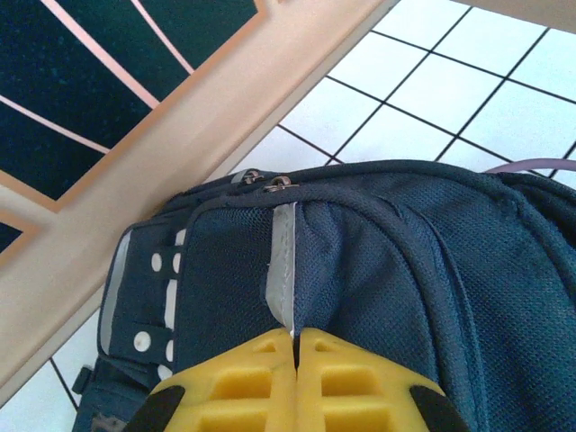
The spot at pixel (304, 385) — depth? -> 6.4 centimetres
Could you check which is nearer to the camera, the spot at pixel (327, 133) or the spot at pixel (289, 352)? -> the spot at pixel (289, 352)
I want to know how far the spot at pixel (184, 185) is from the camera. -> 47.3 centimetres
How far is it from the spot at pixel (327, 133) over to the spot at pixel (304, 385)? -> 41.3 centimetres
Quick one: depth of the spot at pixel (156, 175)? -> 43.6 centimetres
How far off is the spot at pixel (136, 193) from whoever took this picture? -> 42.7 centimetres
is the spot at pixel (130, 57) closer than 20 centimetres to the camera -> no
